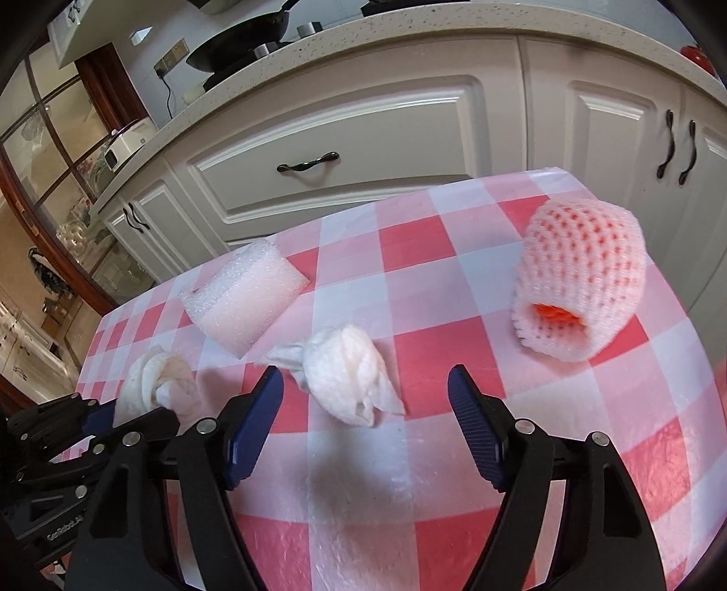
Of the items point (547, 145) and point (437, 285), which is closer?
point (437, 285)

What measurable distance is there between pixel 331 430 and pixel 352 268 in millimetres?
128

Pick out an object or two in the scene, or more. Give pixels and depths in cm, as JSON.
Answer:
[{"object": "loose wad", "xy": [348, 380], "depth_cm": 12.6}]

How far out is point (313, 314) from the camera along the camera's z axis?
209 mm

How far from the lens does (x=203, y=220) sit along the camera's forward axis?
65.9cm

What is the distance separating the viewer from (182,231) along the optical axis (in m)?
0.72

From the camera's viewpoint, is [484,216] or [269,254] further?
[484,216]

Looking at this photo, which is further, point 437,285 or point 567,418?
point 437,285

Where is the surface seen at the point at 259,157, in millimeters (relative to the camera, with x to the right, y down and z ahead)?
(-203, -274, 459)

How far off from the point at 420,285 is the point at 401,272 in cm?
2.1

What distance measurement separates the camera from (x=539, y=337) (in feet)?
0.40

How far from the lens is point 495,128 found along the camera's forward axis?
1.035 feet

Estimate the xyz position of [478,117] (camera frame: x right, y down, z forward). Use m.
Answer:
(0.160, -0.259, 0.312)

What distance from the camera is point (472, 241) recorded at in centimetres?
20.7

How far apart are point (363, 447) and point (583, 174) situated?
479mm

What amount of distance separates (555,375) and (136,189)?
1.00m

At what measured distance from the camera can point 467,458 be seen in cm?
11.8

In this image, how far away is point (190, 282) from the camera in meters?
0.31
